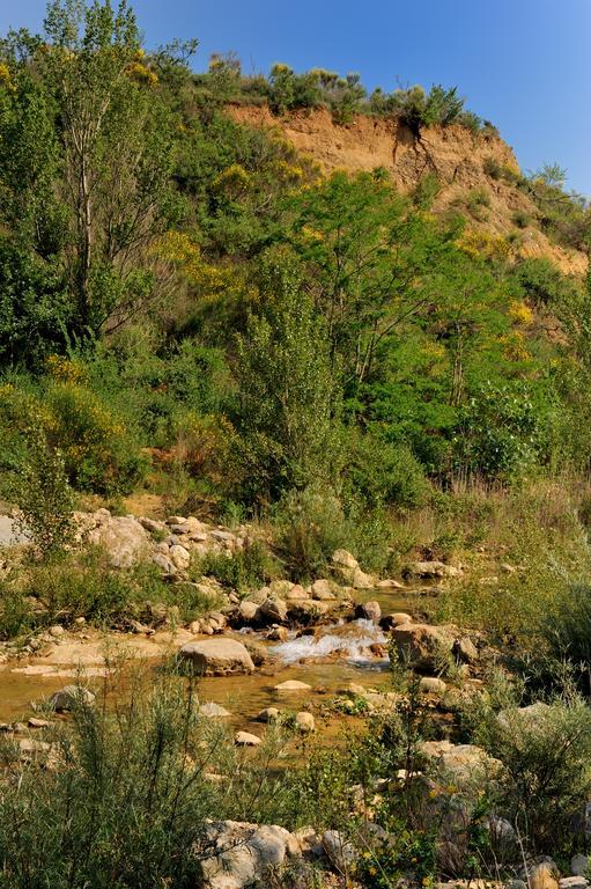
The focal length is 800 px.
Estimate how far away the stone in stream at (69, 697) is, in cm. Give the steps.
Opposite edges: (49, 706), (93, 694)
Physical size ≈ 18.9 cm
Apparent size = √((93 - 49)² + (706 - 694)²) = 46 px
Distance from the camera = focal length × physical size / apparent size = 800 × 18.9 / 46 = 328.7 cm
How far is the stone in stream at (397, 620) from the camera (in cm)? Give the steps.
Opposite edges: (380, 625), (410, 616)
Physical size ≈ 33.8 cm
Apparent size = √((410 - 380)² + (625 - 616)²) = 31 px
Distance from the camera = focal length × physical size / apparent size = 800 × 33.8 / 31 = 872.3 cm
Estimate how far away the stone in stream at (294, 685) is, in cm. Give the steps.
Opposite edges: (274, 687), (310, 685)
Physical size ≈ 30.6 cm
Apparent size = √((310 - 274)² + (687 - 685)²) = 36 px
Distance from the camera = focal length × physical size / apparent size = 800 × 30.6 / 36 = 680.0 cm
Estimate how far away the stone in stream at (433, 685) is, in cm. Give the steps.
Opposite edges: (419, 683), (446, 688)
Physical size ≈ 20.9 cm
Apparent size = √((446 - 419)² + (688 - 683)²) = 27 px
Distance from the camera = focal length × physical size / apparent size = 800 × 20.9 / 27 = 619.3 cm
